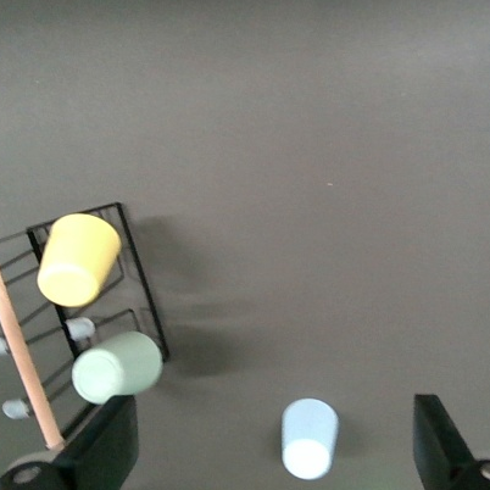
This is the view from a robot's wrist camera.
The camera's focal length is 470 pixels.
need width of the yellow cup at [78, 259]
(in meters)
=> 0.070 m.
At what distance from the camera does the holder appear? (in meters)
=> 0.636 m.
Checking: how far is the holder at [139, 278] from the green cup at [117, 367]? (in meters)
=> 0.163 m.
